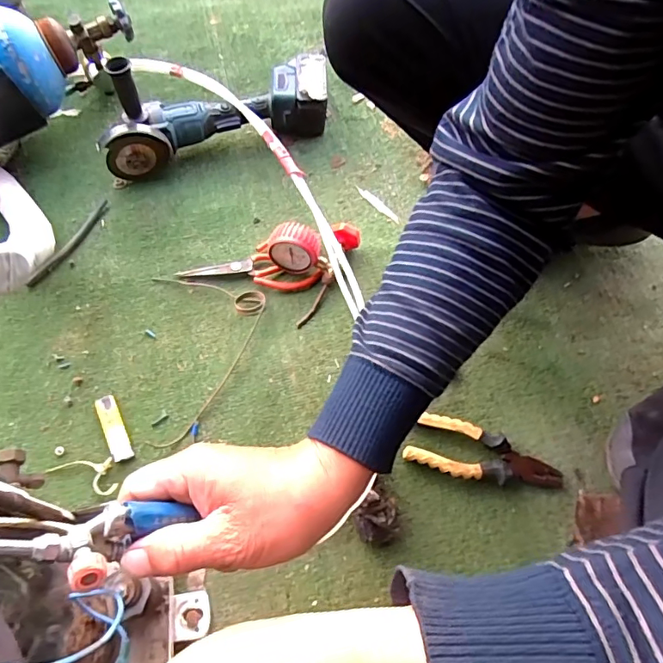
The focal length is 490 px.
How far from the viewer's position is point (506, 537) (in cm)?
55.0

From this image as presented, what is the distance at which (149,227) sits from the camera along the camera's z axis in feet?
2.281

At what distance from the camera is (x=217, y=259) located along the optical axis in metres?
0.691

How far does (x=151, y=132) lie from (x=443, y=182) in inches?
20.52

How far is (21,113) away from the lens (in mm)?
689

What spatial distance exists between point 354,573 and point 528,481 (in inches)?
8.37

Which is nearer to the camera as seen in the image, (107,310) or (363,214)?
(107,310)

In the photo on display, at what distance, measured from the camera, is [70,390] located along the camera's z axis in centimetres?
60.0

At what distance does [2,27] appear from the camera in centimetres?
63.0

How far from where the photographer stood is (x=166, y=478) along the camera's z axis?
29.7 cm

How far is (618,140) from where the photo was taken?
296 mm

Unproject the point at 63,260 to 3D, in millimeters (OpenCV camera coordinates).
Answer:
(-384, -101, 669)

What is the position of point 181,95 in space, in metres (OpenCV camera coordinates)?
(-0.272, -0.429, 0.859)

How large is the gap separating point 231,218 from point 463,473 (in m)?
0.469

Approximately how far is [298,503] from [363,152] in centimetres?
66.7

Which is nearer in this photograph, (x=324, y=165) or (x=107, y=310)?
(x=107, y=310)

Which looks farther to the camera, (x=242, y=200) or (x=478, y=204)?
(x=242, y=200)

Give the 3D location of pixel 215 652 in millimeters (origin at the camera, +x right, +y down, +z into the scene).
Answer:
(-40, 109, 169)

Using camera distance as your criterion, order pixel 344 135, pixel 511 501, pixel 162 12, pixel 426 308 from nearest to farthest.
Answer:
1. pixel 426 308
2. pixel 511 501
3. pixel 344 135
4. pixel 162 12

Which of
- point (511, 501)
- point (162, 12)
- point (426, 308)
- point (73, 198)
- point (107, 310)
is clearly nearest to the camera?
point (426, 308)

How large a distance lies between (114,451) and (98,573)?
0.347 m

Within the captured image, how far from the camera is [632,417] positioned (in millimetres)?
588

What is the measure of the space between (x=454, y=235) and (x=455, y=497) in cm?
33.9
